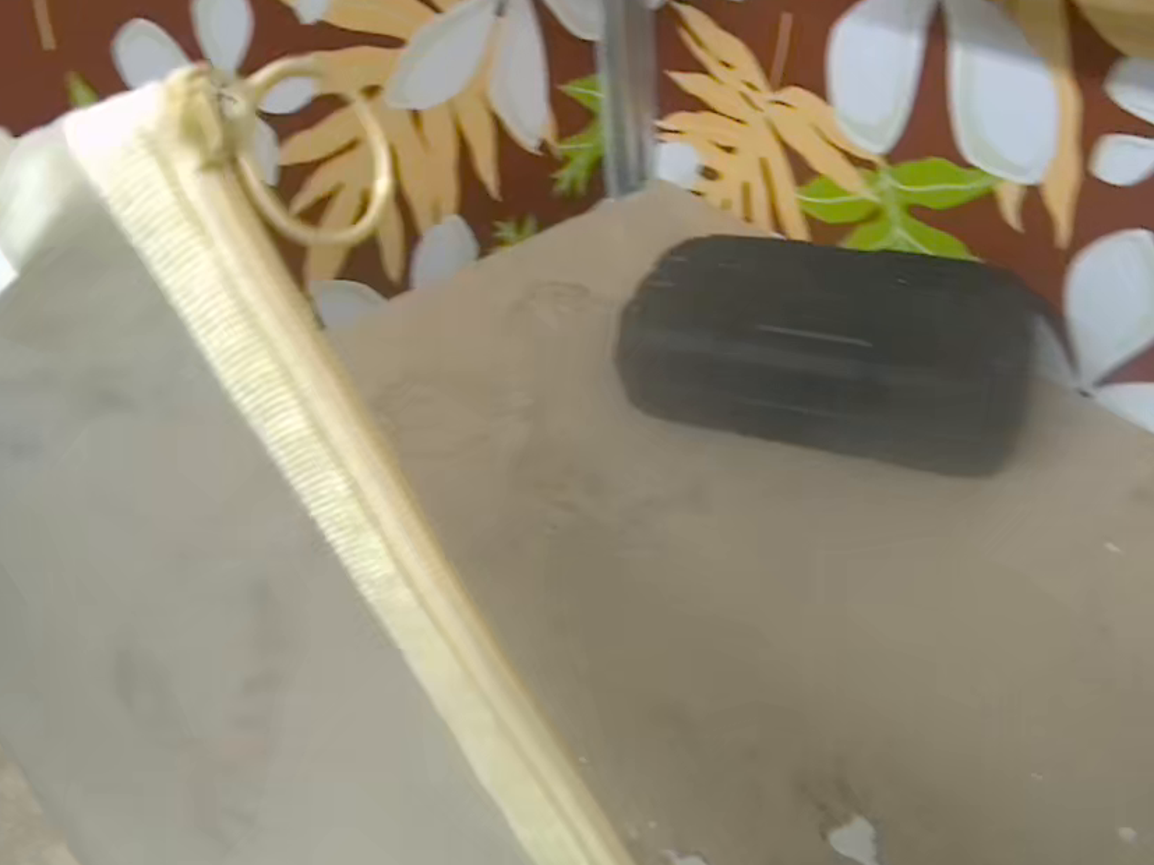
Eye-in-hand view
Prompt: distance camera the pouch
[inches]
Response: 5.7 inches, roughly.

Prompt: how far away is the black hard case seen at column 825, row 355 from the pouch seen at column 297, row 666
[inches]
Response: About 18.5 inches, straight-line.

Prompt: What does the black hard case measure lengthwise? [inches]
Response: Somewhere around 9.8 inches.

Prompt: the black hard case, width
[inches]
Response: Something like 5.3 inches.

